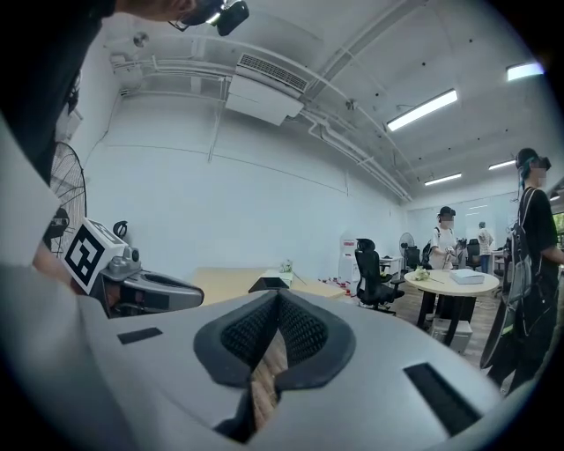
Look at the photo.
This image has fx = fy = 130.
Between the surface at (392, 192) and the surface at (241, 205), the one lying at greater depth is the surface at (392, 192).
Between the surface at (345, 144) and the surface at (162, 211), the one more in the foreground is the surface at (162, 211).
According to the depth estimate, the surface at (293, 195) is 6.4 feet from the camera.
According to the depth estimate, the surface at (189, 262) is 4.1 feet from the camera.
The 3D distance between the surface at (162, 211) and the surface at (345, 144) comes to 9.5 feet.
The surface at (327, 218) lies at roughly 7.3 feet from the camera.
